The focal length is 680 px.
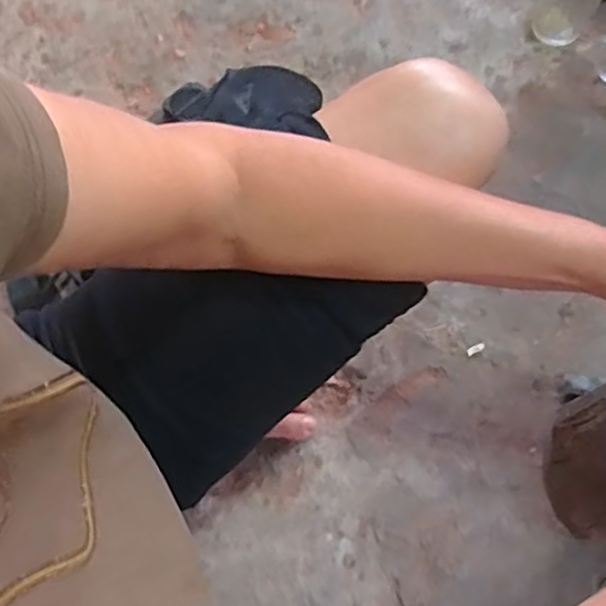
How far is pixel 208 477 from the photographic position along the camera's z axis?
1.579 ft

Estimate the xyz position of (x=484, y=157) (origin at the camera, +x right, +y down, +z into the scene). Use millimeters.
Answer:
(109, -87, 406)

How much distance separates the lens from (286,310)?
1.406ft

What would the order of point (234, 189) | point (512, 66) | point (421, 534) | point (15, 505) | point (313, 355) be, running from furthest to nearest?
point (512, 66)
point (421, 534)
point (313, 355)
point (234, 189)
point (15, 505)

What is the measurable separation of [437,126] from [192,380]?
0.712ft

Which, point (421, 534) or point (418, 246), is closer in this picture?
point (418, 246)

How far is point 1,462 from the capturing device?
23.4cm

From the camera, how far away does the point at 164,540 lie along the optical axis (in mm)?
316

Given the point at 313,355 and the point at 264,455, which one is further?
the point at 264,455

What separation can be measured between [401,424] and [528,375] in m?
0.14

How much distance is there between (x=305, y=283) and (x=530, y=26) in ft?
1.83

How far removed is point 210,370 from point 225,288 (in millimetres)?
54

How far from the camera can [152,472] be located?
0.32 meters

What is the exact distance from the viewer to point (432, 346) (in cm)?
69.4

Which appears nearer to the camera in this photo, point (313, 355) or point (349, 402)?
point (313, 355)

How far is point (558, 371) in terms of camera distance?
673mm

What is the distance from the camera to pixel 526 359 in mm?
679

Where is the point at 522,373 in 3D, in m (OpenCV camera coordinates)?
(0.218, 0.070, 0.675)

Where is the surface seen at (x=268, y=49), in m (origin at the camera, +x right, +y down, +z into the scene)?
(-0.041, -0.304, 0.819)

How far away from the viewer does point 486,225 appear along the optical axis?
34.7cm

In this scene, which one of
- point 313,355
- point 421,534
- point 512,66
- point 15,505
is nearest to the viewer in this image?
point 15,505

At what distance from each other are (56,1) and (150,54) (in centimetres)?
15.1

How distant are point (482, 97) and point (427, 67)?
0.120ft
